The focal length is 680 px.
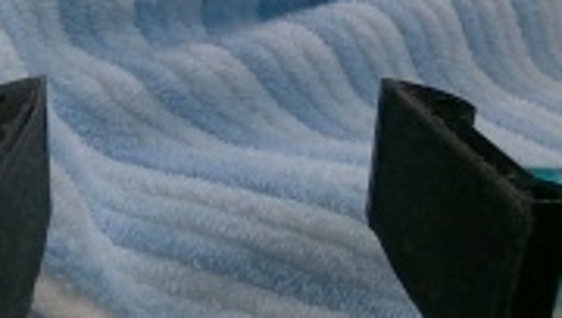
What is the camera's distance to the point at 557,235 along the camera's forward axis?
76mm

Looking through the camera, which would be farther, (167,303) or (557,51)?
(557,51)

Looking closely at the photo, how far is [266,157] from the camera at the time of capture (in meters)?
0.160

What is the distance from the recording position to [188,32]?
0.172m

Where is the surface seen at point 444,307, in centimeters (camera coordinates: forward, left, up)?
(9.0, -1.9, -1.8)

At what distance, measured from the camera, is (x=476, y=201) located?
0.083 m

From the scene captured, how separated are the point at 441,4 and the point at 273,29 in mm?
55

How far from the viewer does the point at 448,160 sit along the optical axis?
89mm

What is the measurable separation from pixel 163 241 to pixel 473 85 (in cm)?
12.0

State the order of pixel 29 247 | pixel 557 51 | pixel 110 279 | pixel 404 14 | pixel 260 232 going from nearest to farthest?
1. pixel 29 247
2. pixel 110 279
3. pixel 260 232
4. pixel 404 14
5. pixel 557 51

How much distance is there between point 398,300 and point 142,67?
0.247 ft

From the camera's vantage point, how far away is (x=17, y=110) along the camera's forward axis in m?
0.082

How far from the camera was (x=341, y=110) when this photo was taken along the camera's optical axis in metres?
0.181

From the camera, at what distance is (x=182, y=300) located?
118 millimetres

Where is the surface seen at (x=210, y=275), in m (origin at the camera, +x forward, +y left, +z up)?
(0.125, 0.013, -0.021)

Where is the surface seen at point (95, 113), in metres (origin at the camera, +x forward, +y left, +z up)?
(0.147, 0.041, 0.010)

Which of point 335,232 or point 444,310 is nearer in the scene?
point 444,310

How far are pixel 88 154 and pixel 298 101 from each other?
58 mm

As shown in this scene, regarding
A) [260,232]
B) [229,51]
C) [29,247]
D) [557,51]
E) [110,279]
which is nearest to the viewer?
[29,247]

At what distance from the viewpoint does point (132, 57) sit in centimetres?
16.1

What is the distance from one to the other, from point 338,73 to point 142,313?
0.094 meters

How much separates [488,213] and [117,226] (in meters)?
0.069

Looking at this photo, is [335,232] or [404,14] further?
[404,14]
